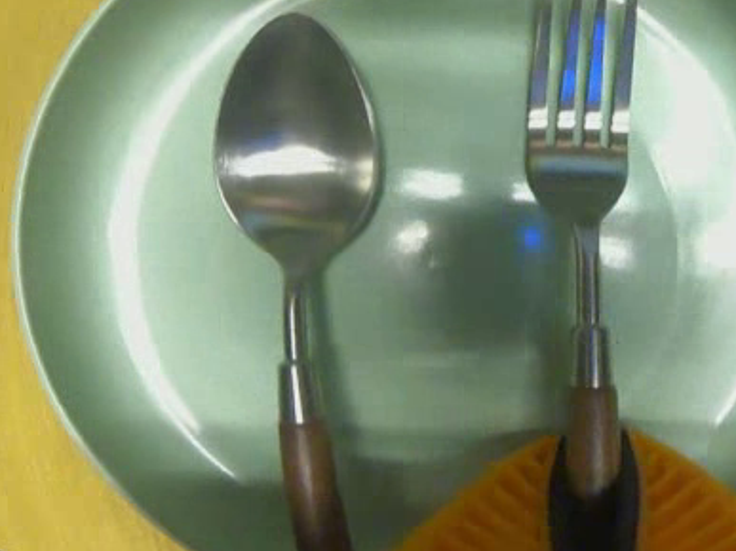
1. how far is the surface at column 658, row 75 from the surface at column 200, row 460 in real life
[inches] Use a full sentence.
The 3D distance between the surface at column 200, row 460 and the surface at column 658, row 75 comes to 6.3 inches.
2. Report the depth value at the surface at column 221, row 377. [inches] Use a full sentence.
The image puts the surface at column 221, row 377 at a depth of 6.0 inches.
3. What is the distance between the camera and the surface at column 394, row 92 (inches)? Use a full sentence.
The surface at column 394, row 92 has a depth from the camera of 5.5 inches.
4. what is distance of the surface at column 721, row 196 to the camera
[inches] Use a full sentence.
The z-distance from the camera to the surface at column 721, row 196 is 5.1 inches.
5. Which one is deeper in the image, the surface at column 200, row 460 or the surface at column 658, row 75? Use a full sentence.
As for the surface at column 658, row 75 and the surface at column 200, row 460, the farther away is the surface at column 200, row 460.
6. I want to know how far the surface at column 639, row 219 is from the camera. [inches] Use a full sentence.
The surface at column 639, row 219 appears at a camera distance of 5.3 inches.
